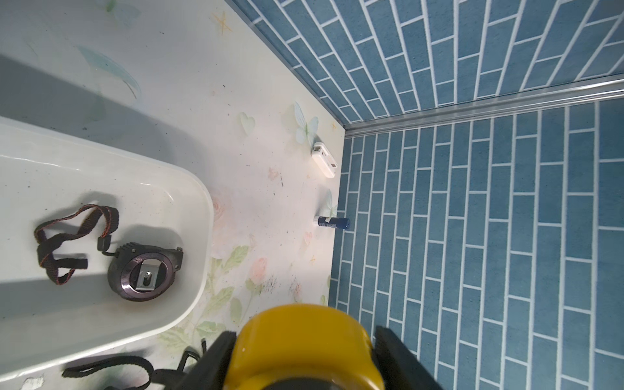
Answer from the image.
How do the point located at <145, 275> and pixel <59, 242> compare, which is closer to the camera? Pixel <59, 242> is closest.
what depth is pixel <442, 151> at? Close to 60.9 centimetres.
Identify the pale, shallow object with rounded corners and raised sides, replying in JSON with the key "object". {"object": "tray"}
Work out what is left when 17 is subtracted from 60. 43
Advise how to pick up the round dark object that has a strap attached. Grip it by its round body and keep the strap from snagging as you lift.
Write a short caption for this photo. Tabletop items beside a blue wall
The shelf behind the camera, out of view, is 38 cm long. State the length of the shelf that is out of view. The shelf is 38 cm long.
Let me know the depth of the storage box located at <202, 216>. Close to 27.3 centimetres.
